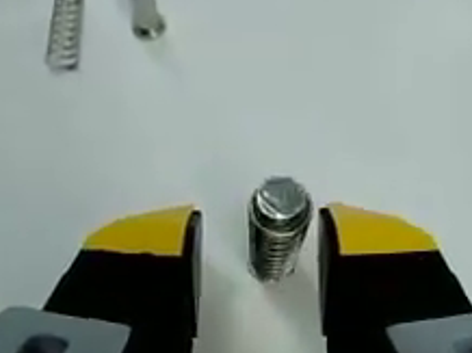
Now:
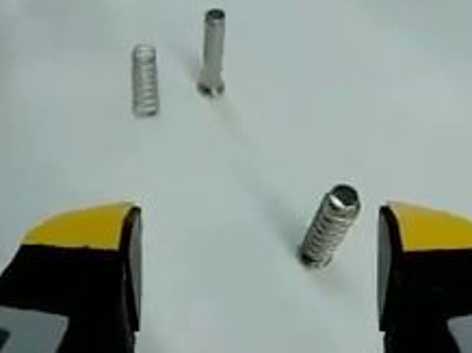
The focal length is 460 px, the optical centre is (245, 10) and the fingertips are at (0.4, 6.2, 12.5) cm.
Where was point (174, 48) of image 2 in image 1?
out of view
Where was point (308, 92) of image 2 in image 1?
[276, 20]
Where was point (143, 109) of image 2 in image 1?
[60, 61]
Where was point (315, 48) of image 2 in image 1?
out of view
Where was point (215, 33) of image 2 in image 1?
out of view
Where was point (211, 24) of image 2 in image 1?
out of view
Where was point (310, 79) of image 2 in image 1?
[280, 4]
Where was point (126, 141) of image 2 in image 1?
[37, 101]
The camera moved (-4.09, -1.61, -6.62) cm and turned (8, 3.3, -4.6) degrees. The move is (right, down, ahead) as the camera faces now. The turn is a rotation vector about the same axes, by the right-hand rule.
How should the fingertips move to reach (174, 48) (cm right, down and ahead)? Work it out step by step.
Match in image 1: out of view, so can't triangulate
Depth by eye ≈ 31.5 cm
Right of the camera = (x - centre x) · depth / focal length = (174 - 245) · 31.5 / 460 = -4.9 cm
Down from the camera = (y - centre y) · depth / focal length = (48 - 10) · 31.5 / 460 = 2.6 cm
Offset = (right, down, depth) - fingertips = (-4.9, 2.6, 31.5) - (0.4, 6.2, 12.5) = (-5.3, -3.6, 19.0) cm
Would closing now pinch that exact spot? no
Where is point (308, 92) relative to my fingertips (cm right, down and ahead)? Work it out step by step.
Match in image 1: (276, 20)
Lens distortion: small
Corrected for the turn = (276, 20) rotated by (-8, -3.3, 4.6) degrees = (246, 86)
Parallax in x = 246 - 308 = -62 px
Pixels from centre = 246 - 245 = 1 px
Depth = (focal length · move right - pixels from centre · move ahead) / parallax = (460 · (-4.09) - 1 · (-6.62)) / (-62) = (-1881.4 - (-6.62)) / (-62) = -1874.78 / (-62) = 30.2 cm
Right of the camera = (x - centre x) · depth / focal length = (308 - 245) · 30.2 / 460 = 4.1 cm
Down from the camera = (y - centre y) · depth / focal length = (92 - 10) · 30.2 / 460 = 5.4 cm
Offset = (right, down, depth) - fingertips = (4.1, 5.4, 30.2) - (0.4, 6.2, 12.5) = (3.7, -0.8, 17.7) cm
Would closing now pinch that exact spot? no
